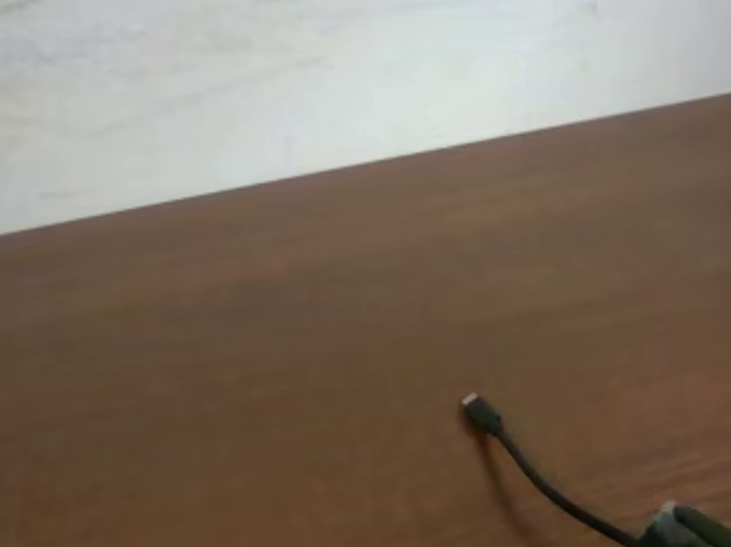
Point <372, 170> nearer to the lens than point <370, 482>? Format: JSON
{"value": false}
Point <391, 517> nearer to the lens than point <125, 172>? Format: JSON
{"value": true}
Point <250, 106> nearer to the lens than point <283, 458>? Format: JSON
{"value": false}
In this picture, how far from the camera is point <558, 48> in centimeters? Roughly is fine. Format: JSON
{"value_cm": 65}
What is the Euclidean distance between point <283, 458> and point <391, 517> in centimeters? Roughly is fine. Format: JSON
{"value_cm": 6}
